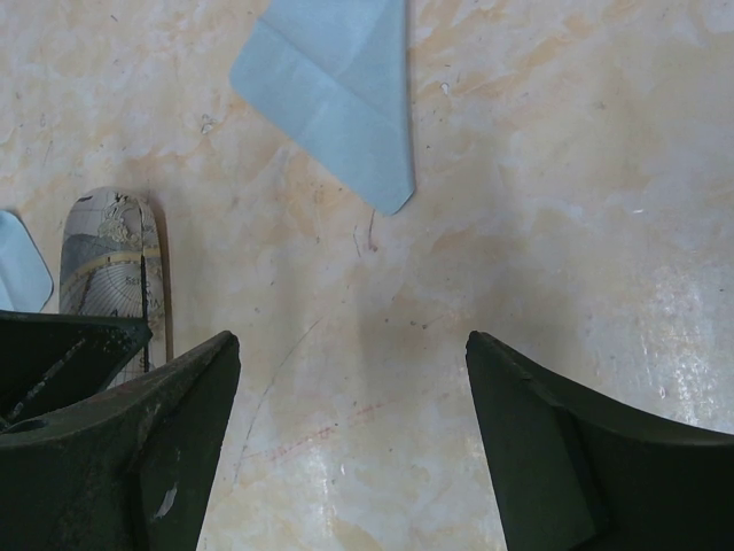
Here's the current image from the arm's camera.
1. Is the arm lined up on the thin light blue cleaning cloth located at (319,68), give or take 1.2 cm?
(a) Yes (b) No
b
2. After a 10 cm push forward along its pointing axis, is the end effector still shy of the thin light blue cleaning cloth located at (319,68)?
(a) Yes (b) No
a
